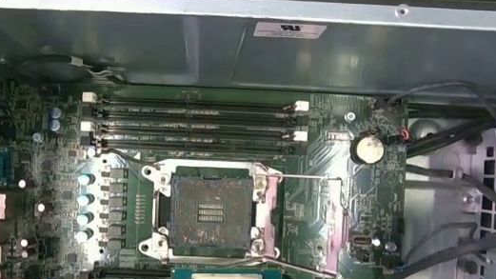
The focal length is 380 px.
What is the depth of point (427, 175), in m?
0.294
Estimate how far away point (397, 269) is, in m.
0.265
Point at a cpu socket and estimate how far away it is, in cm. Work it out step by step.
Position in the image: (211, 206)
Edges: (153, 209), (272, 214)
Size in pixels = √((272 − 153)² + (214 − 209)²) = 119 px
True size ≈ 8.6 cm
Distance = focal length × true size / size in pixels = 380 × 8.6 / 119 = 27.5 cm
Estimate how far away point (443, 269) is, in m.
0.294
